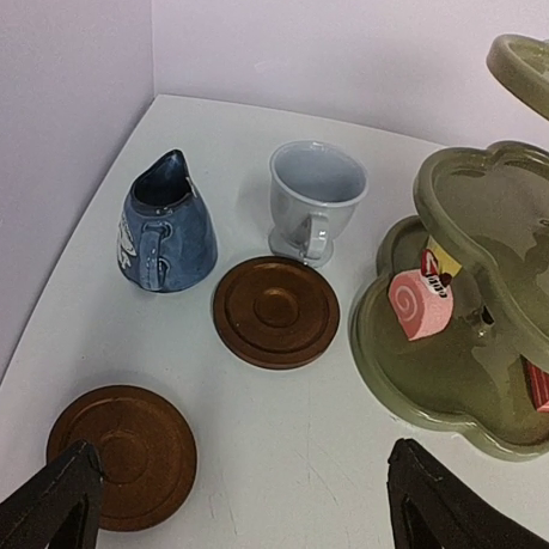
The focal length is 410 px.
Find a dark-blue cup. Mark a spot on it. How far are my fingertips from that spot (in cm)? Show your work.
Where the fingertips would meet: pixel (247, 464), depth ≈ 9.3 cm
Dark-blue cup: pixel (168, 243), depth ≈ 31.7 cm
Forward = object depth − fingertip depth = 31.7 − 9.3 = 22.4 cm
Right of the fingertips ≈ -6.3 cm
Down from the fingertips ≈ -6.2 cm
Total distance = √(forward² + right² + down²) = √(22.4² + (-6.3)² + (-6.2)²) = 24.1 cm
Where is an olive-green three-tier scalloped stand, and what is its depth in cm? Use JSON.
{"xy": [548, 285], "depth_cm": 22.7}
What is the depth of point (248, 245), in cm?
40.1
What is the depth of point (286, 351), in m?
0.32
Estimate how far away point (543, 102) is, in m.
0.16
